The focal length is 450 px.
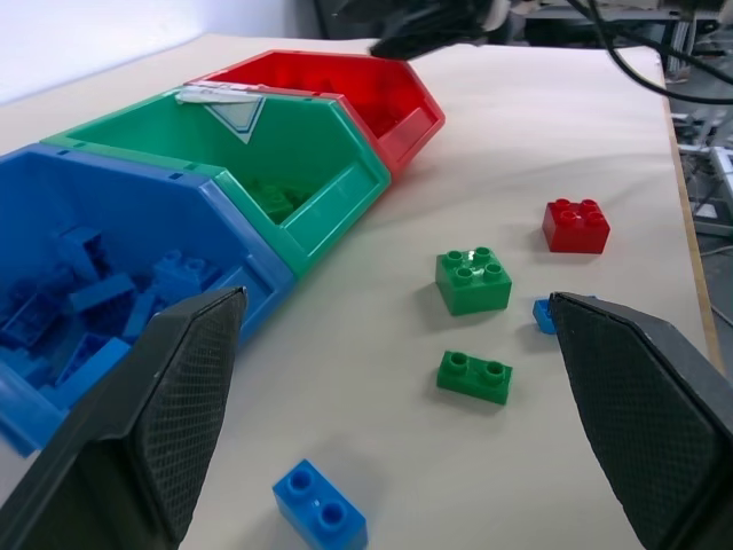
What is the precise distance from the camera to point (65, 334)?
239 millimetres

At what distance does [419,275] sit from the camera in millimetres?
278

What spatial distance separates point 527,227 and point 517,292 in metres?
0.071

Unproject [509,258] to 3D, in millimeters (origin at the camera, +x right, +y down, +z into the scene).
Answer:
(90, -12, 285)

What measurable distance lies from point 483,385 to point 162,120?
294 mm

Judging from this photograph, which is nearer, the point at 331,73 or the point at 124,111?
the point at 124,111

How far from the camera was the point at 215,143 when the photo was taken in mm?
354

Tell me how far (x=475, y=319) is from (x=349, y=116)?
16.2 centimetres

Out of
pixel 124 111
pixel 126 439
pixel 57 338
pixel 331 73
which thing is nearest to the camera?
pixel 126 439

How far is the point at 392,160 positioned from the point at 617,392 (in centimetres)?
26.4

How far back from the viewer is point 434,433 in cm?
19.2

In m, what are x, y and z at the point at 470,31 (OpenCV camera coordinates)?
(0.074, -0.174, 0.317)

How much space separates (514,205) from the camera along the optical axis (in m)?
0.332

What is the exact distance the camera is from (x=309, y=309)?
0.259 meters

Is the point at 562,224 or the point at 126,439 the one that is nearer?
the point at 126,439

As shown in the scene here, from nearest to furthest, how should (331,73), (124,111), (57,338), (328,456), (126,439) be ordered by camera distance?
(126,439)
(328,456)
(57,338)
(124,111)
(331,73)

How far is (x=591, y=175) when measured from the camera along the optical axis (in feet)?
1.175

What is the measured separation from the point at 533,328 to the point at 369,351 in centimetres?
8.7

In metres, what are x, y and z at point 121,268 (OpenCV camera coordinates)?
(-0.153, -0.005, 0.281)

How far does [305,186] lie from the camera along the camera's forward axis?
1.107 ft

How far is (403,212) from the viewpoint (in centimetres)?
33.4

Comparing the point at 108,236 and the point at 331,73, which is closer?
the point at 108,236

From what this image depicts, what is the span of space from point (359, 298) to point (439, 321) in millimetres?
49
